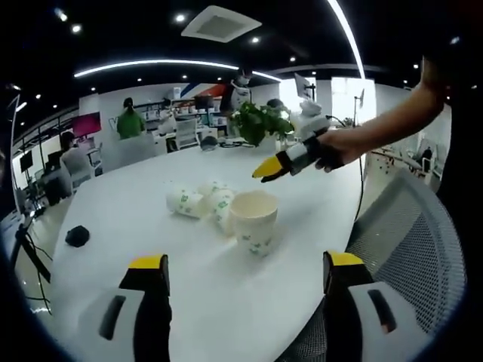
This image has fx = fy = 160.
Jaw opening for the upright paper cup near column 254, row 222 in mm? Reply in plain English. Something like 61 mm.
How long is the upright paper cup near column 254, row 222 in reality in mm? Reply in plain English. Best guess, 94 mm.
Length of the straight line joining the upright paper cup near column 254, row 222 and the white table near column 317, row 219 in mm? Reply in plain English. Approximately 207 mm.
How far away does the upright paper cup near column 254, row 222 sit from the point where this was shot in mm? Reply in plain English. I'd estimate 208 mm.
